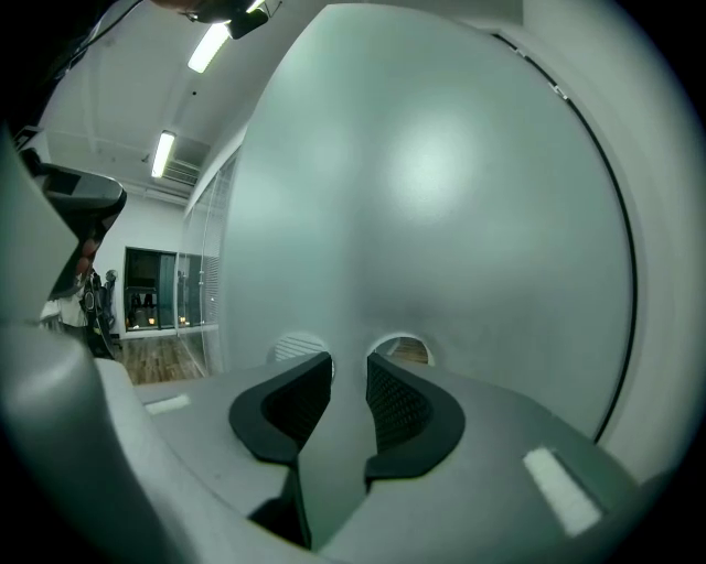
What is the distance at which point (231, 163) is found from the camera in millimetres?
1083

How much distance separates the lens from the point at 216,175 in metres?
1.26

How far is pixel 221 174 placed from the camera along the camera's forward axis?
1192 millimetres

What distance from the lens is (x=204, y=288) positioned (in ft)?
3.84

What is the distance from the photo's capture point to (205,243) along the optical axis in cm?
121.1

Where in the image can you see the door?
(441, 198)

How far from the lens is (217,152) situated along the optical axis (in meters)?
1.41
